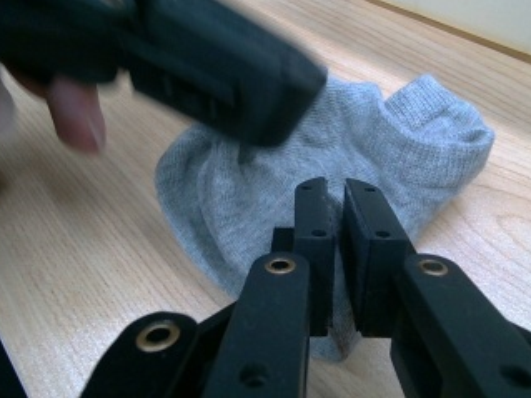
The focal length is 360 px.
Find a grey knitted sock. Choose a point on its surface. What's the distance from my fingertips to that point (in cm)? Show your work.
Where the fingertips would meet: pixel (332, 219), depth ≈ 11.2 cm
Grey knitted sock: pixel (406, 144), depth ≈ 9.5 cm
Ahead = object depth − fingertip depth = 9.5 − 11.2 = -1.7 cm
Right of the fingertips ≈ 1.8 cm
Down from the fingertips ≈ -2.1 cm
Straight-line distance = √(ahead² + right² + down²) = √((-1.7)² + 1.8² + (-2.1)²) = 3.2 cm
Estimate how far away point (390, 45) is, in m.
0.179
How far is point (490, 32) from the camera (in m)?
0.165
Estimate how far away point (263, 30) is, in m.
0.080
